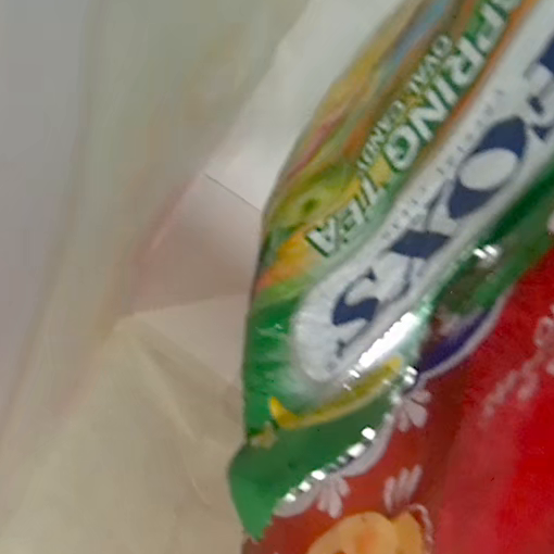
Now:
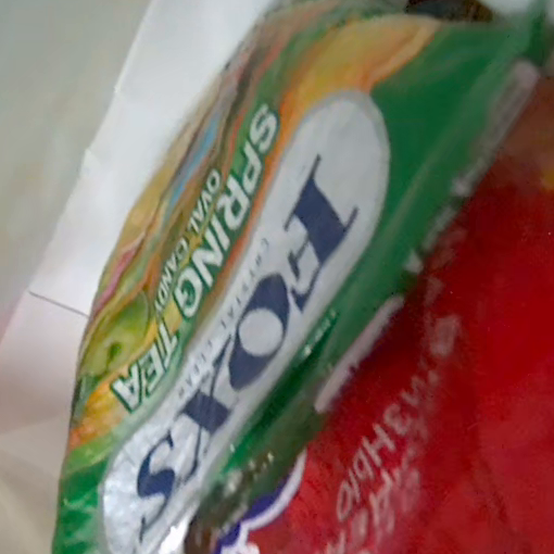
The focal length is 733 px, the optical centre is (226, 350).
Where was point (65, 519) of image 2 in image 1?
[257, 343]
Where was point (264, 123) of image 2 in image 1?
out of view
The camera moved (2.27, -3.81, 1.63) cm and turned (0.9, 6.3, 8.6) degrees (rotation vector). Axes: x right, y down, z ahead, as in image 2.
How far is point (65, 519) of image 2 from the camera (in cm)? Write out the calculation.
In image 1: (257, 343)
Lens distortion: small, but non-square pixels can throw off triangulation
Estimated depth ≈ 17.9 cm
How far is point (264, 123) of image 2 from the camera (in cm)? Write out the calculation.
In image 1: out of view, so can't triangulate
Estimated depth ≈ 15.4 cm
